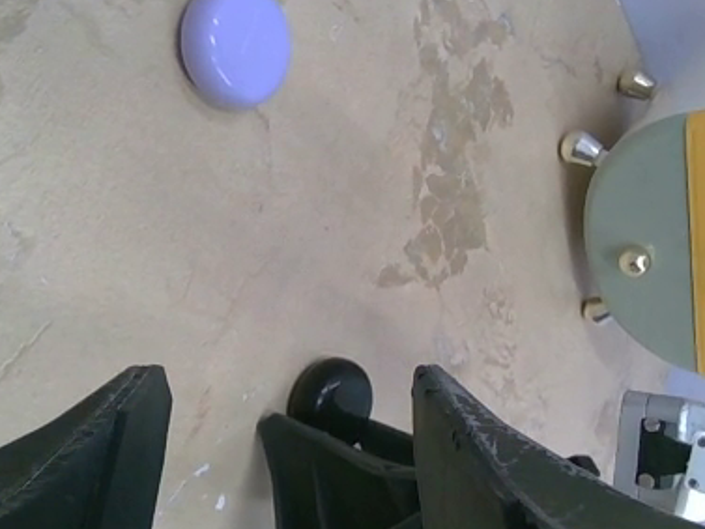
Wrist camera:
distance from camera to the spot at (120,206)?
A. 26.7 cm
B. 15.4 cm
Answer:
A
nearer the camera? the spot at (245,343) or the spot at (700,367)
A. the spot at (700,367)
B. the spot at (245,343)
Answer:
B
Find the depth of the spot at (115,57).
A. 18.3 cm
B. 25.7 cm
Answer:
B
Now determine: the spot at (455,374) or the spot at (150,36), which is farther from the camera?
A. the spot at (150,36)
B. the spot at (455,374)
Answer:
B
